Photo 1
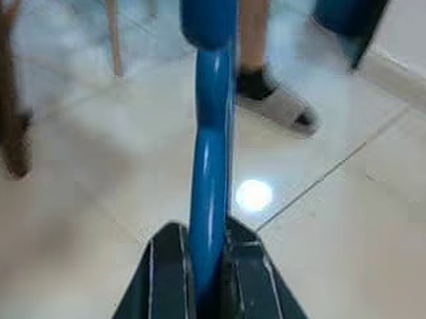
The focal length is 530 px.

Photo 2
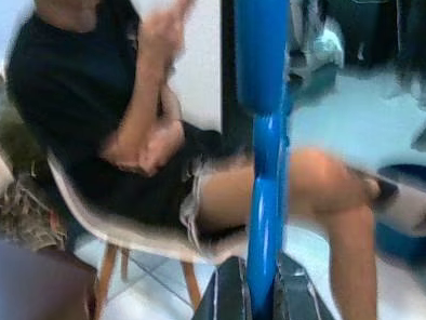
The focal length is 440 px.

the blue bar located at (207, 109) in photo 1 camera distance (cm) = 10.6
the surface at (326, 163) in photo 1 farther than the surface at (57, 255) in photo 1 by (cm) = 28.7
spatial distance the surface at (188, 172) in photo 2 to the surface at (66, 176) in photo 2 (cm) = 25.1
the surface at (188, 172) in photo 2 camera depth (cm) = 90.4
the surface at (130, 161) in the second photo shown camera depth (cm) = 91.5
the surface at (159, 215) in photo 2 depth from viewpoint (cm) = 92.3
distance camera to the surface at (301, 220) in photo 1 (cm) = 112.8
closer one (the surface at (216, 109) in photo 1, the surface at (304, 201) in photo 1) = surface at (216, 109) in photo 1
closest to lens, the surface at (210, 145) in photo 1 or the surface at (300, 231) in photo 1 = surface at (210, 145) in photo 1
